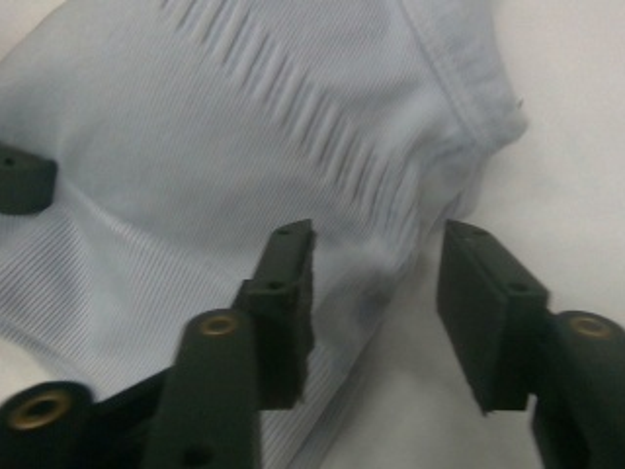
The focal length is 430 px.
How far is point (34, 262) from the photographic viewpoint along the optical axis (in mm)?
140

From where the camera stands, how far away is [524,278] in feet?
0.244

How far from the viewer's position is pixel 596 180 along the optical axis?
153 millimetres

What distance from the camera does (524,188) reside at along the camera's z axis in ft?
0.512

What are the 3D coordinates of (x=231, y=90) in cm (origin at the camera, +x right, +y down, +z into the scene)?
(-2.4, -4.3, 12.9)

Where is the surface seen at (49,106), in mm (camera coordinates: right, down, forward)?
(-82, -40, 136)

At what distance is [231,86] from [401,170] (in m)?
0.057

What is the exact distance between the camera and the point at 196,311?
0.130 metres

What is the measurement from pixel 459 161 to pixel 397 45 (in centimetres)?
4.0

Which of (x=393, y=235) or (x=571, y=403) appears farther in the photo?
(x=393, y=235)

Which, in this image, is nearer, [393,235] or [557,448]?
[557,448]

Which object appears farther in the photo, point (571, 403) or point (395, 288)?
point (395, 288)

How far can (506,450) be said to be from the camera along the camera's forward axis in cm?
12.3

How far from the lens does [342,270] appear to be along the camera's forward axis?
12.2 cm

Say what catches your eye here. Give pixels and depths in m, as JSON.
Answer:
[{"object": "garment", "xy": [215, 147], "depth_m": 0.133}]

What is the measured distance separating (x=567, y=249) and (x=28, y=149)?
7.32 inches

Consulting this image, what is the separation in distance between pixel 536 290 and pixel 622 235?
0.334ft

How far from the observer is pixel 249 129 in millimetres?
131
